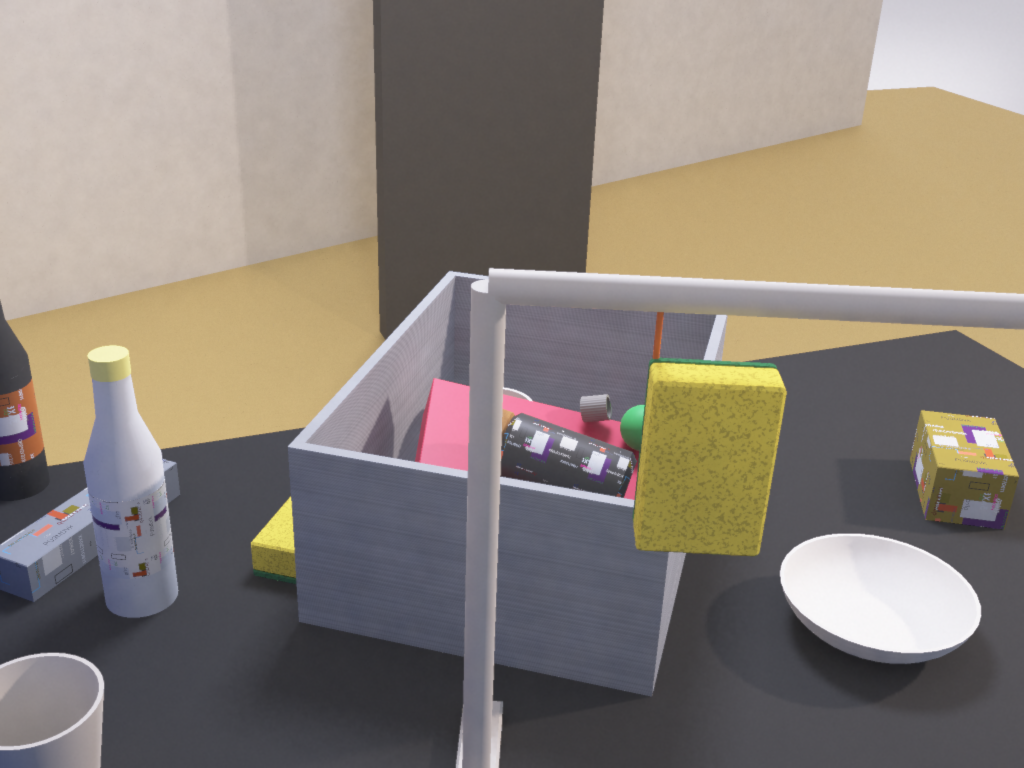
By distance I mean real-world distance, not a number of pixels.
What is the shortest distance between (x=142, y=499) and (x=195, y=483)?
23.6 centimetres

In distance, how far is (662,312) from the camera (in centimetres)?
62.1

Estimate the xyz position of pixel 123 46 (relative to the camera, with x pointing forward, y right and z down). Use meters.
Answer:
(3.192, -1.100, -0.956)

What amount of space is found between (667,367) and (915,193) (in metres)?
4.462

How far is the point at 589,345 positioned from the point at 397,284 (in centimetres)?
200.0

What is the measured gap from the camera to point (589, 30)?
3.028m

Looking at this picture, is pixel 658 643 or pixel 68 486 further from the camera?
pixel 68 486

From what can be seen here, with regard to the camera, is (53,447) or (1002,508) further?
(53,447)

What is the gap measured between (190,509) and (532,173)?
2.206 metres

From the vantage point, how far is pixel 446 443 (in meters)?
0.990

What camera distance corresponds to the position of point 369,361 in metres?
1.013

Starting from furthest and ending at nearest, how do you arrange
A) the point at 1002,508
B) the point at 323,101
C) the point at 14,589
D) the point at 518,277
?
the point at 323,101 → the point at 1002,508 → the point at 14,589 → the point at 518,277

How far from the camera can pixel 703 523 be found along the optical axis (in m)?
0.646

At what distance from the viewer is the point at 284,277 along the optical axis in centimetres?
363.3

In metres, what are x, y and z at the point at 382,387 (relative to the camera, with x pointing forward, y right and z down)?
(1.036, -0.119, 0.003)

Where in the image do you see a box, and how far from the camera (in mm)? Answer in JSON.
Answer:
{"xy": [963, 470], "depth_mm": 1091}

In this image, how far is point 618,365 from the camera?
1.202 meters

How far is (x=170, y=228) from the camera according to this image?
349.0 centimetres

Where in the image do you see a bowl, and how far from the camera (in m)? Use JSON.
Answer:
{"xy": [879, 598], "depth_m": 0.999}
